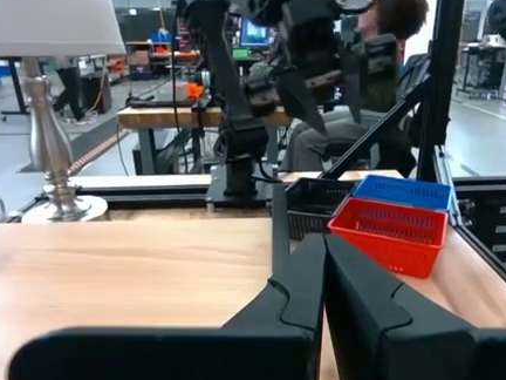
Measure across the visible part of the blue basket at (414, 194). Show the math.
True size ≈ 16.0 cm
Edge pixels: (360, 184), (450, 199)
Size in pixels = √((450 − 360)² + (199 − 184)²) = 91 px
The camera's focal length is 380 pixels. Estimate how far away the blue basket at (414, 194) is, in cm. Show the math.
Distance = focal length × true size / size in pixels = 380 × 16.0 / 91 = 66.8 cm
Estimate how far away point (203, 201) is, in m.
0.74
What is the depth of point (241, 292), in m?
0.25
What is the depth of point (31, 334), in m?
0.21
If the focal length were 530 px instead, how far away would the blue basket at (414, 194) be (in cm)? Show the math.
Distance = focal length × true size / size in pixels = 530 × 16.0 / 91 = 93.2 cm
